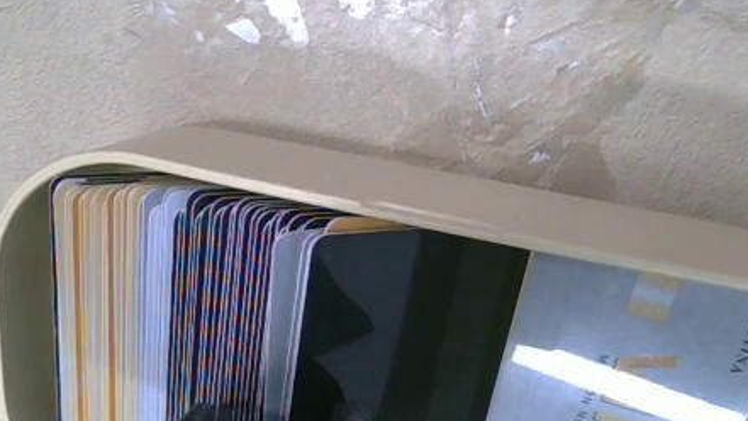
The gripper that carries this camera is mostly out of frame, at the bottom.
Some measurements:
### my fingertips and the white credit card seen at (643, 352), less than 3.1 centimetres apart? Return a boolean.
false

